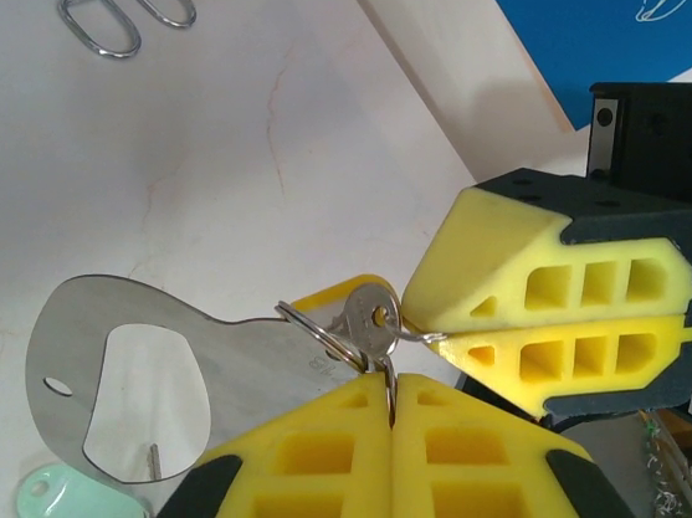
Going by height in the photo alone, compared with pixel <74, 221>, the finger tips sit lower.
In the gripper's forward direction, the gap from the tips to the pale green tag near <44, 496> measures 5.6 centimetres.
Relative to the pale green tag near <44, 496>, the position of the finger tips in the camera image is higher.
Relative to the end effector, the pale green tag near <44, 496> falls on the left.
